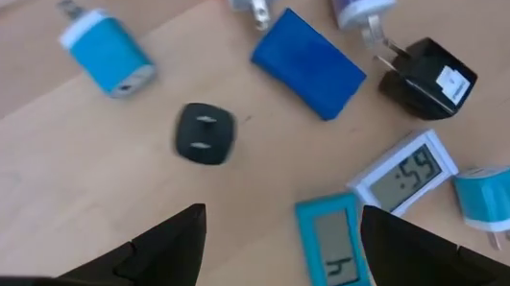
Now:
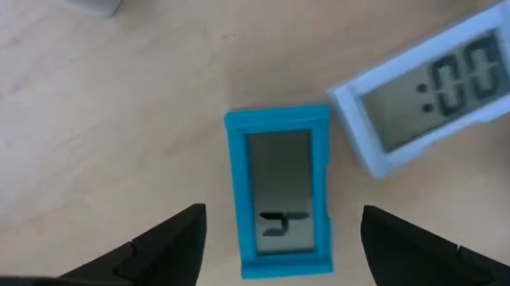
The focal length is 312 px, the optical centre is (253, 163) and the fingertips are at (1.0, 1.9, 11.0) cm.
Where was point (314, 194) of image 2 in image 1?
[353, 244]
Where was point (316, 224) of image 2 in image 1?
[357, 262]
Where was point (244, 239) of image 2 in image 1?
[318, 281]
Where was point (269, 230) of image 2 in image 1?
[331, 272]
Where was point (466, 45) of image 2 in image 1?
[413, 153]
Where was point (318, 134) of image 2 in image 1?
[350, 210]
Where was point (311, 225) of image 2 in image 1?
[354, 264]
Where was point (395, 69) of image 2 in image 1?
[382, 169]
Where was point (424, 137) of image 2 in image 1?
[405, 202]
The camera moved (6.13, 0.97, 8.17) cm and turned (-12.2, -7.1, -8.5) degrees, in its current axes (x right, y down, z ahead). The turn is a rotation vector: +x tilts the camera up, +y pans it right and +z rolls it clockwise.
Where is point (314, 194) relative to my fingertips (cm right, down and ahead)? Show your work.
Same point in image 1: (353, 244)
Lens distortion: small
Without the rotation = (353, 244) rotated by (12.2, 7.1, 8.5) degrees = (384, 195)
Shift in x = 384 − 314 = 70 px
Pixels from centre = 384 − 253 = 131 px
Depth = (focal length × move right − pixels from centre × move ahead) ÷ shift = (312 × 6.13 − 131 × 8.17) ÷ 70 = (1912.56 − 1070.27) ÷ 70 = 842.29 ÷ 70 = 12.0 cm
Right of the camera = (x − centre x) × depth ÷ focal length = (314 − 253) × 12.0 ÷ 312 = 2.3 cm
Down from the camera = (y − centre y) × depth ÷ focal length = (194 − 163) × 12.0 ÷ 312 = 1.2 cm
From the fingertips = (right, down, depth) − fingertips = (2.3, 1.2, 12.0) − (1.0, 1.9, 11.0) = (1.3, -0.7, 1.0) cm
Would closing now pinch that exact spot? maybe
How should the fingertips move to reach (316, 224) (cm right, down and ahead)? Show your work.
Same point in image 1: (357, 262)
Lens distortion: small
Without the rotation = (357, 262) rotated by (12.2, 7.1, 8.5) degrees = (384, 212)
Shift in x = 384 − 316 = 68 px
Pixels from centre = 384 − 253 = 131 px
Depth = (focal length × move right − pixels from centre × move ahead) ÷ shift = (312 × 6.13 − 131 × 8.17) ÷ 68 = (1912.56 − 1070.27) ÷ 68 = 842.29 ÷ 68 = 12.4 cm
Right of the camera = (x − centre x) × depth ÷ focal length = (316 − 253) × 12.4 ÷ 312 = 2.5 cm
Down from the camera = (y − centre y) × depth ÷ focal length = (224 − 163) × 12.4 ÷ 312 = 2.4 cm
From the fingertips = (right, down, depth) − fingertips = (2.5, 2.4, 12.4) − (1.0, 1.9, 11.0) = (1.5, 0.5, 1.4) cm
Would closing now pinch that exact spot? maybe
